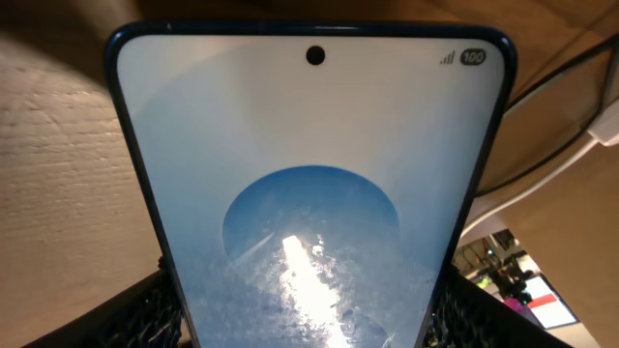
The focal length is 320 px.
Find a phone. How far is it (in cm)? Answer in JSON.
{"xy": [310, 129], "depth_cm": 6.4}
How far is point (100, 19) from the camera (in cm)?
6.7
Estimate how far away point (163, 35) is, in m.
0.05
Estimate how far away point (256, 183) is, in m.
0.07
